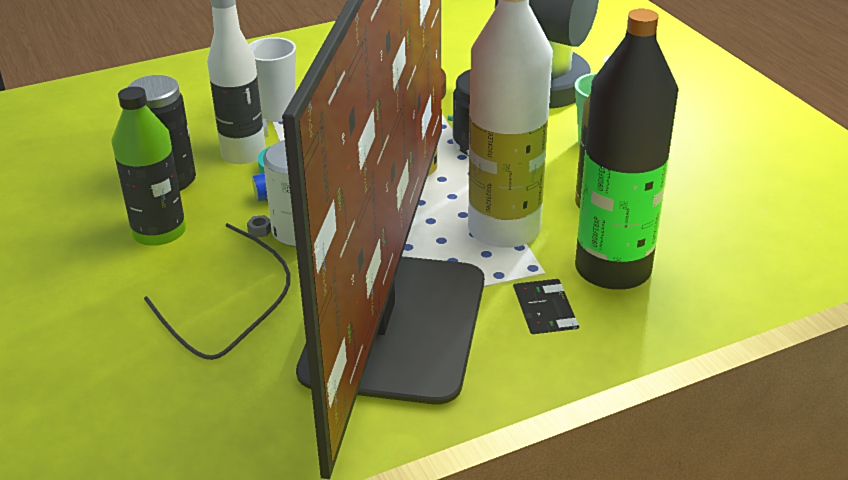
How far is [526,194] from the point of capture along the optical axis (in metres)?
1.21

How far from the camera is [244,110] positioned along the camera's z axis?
4.468 feet

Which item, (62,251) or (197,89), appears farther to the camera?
(197,89)

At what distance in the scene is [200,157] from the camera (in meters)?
1.42

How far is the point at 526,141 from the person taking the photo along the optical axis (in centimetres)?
116.7

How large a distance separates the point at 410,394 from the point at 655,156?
13.68 inches

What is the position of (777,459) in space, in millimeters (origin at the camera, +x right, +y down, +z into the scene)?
(280, 174, 845)

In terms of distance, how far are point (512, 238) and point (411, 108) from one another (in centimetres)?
23.7

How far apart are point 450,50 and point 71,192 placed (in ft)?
2.04

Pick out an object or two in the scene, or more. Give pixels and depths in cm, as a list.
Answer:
- nut [259, 226]: 127.2 cm

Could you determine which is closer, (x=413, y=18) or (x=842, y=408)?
(x=842, y=408)

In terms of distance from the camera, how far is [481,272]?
1.20 metres

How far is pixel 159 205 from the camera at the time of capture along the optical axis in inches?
48.67

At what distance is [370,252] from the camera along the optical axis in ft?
3.12

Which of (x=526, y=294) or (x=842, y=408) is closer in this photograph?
(x=842, y=408)

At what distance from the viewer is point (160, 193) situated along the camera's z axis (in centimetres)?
122.9

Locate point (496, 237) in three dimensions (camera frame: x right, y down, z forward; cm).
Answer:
(8.5, -0.3, 124.4)

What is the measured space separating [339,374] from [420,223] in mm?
444
